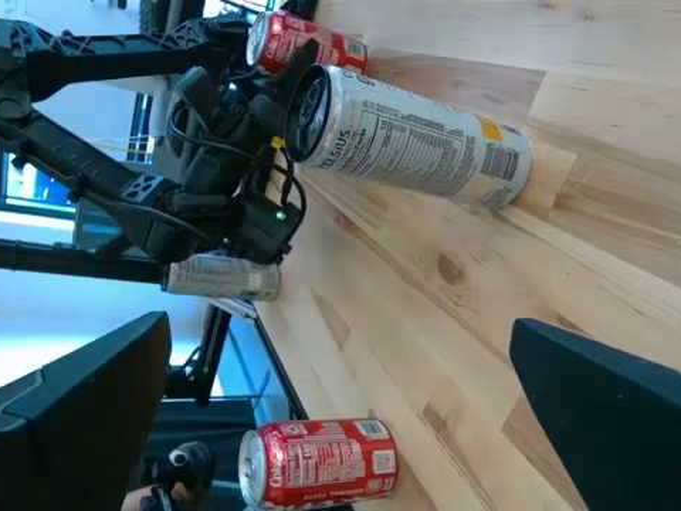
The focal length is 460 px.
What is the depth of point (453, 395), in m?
0.342
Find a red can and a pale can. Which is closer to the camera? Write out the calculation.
Red can: pixel (317, 463), depth ≈ 34.8 cm
Pale can: pixel (371, 132), depth ≈ 24.9 cm
Comparison: 24.9 < 34.8
Closer to the camera: pale can
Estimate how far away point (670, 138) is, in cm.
23.1
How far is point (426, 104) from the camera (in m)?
0.267
